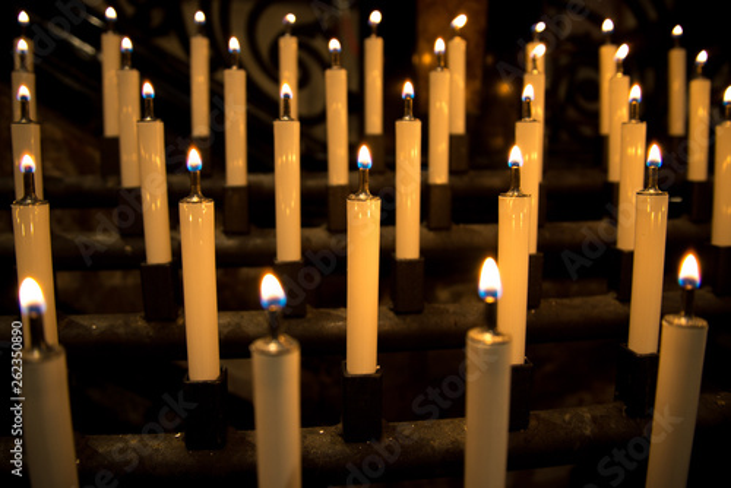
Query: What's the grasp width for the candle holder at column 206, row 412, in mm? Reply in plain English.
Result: The candle holder at column 206, row 412: about 23mm.
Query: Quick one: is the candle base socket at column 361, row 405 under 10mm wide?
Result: nope
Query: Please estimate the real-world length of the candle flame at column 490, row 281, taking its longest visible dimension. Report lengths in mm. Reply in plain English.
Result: Somewhere around 21mm.
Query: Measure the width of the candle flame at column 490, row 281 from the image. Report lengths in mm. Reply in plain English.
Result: About 10mm across.
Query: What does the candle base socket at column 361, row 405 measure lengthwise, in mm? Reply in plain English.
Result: 41mm end to end.
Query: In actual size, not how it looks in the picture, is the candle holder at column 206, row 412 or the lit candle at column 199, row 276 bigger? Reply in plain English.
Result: The lit candle is larger.
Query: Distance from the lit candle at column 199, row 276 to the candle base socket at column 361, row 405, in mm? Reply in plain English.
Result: 127mm or so.
